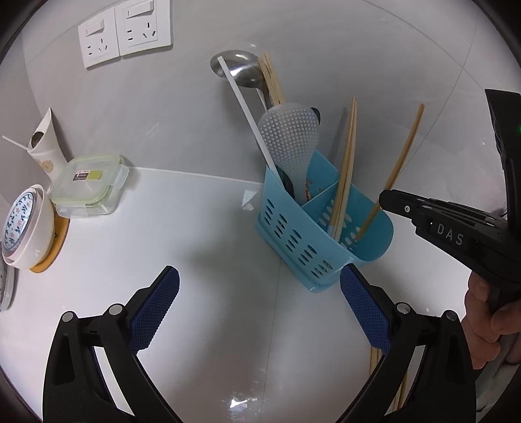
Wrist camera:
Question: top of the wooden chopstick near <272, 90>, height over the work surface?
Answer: Roughly 23.6 centimeters.

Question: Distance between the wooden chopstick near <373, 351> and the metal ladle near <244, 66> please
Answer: Roughly 41.4 centimeters.

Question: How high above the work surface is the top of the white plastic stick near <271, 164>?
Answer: Roughly 22.8 centimeters.

